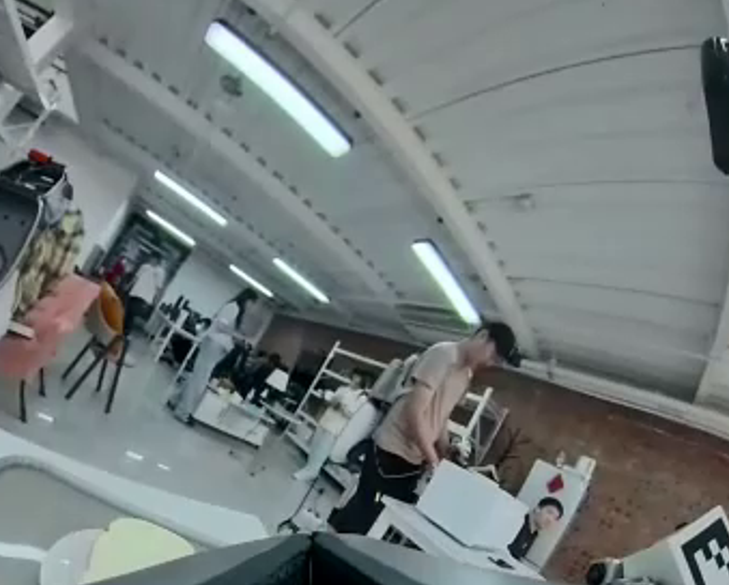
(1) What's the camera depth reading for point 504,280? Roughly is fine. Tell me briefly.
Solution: The picture puts point 504,280 at a depth of 326 centimetres.
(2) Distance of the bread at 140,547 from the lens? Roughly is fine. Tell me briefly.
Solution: The bread at 140,547 sits 19 centimetres from the camera.
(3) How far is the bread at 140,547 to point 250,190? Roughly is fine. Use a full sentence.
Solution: The real-world distance between the bread at 140,547 and point 250,190 is approximately 451 centimetres.
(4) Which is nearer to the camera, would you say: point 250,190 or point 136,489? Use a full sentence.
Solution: Of point 250,190 and point 136,489, the camera is closer to point 136,489.
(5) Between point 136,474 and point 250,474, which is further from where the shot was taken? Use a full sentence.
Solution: Between point 136,474 and point 250,474, the one that lies farther from the camera is point 250,474.
